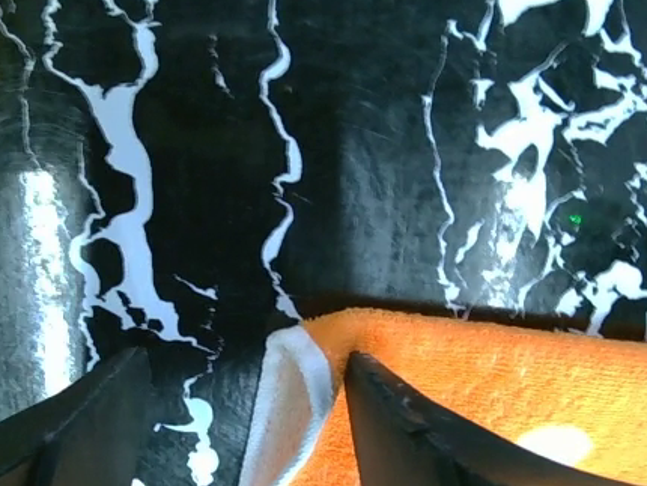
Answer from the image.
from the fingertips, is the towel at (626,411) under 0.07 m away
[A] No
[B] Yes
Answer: [A] No
